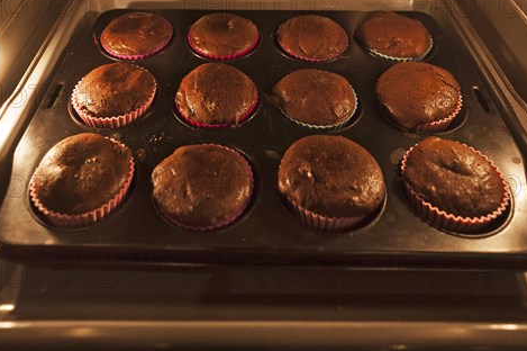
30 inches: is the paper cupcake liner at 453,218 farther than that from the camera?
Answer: No
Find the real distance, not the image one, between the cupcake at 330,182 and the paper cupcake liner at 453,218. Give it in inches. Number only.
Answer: 3.2
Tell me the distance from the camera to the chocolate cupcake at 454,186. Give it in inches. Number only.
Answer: 17.4
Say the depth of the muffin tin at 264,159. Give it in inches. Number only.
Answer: 18.4
